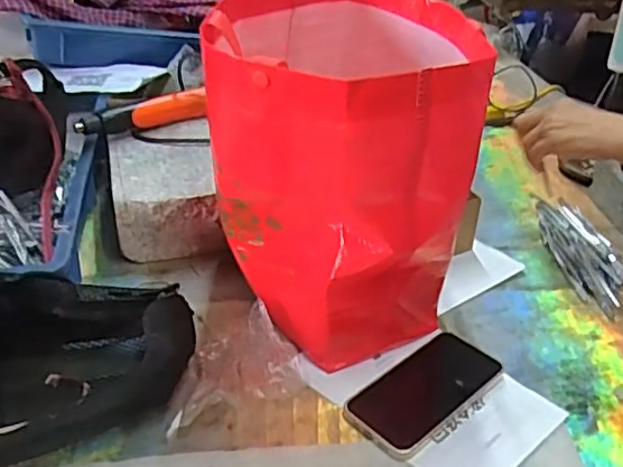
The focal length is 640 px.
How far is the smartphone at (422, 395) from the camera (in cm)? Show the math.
Opposite edges: (367, 438), (474, 346)
Actual span across the line of sight ≈ 12.6 cm
Span in the image = sqrt((474 - 367)^2 + (438 - 346)^2) = 141 px
Depth = focal length * actual span / span in the image = 640 * 12.6 / 141 = 57.2 cm
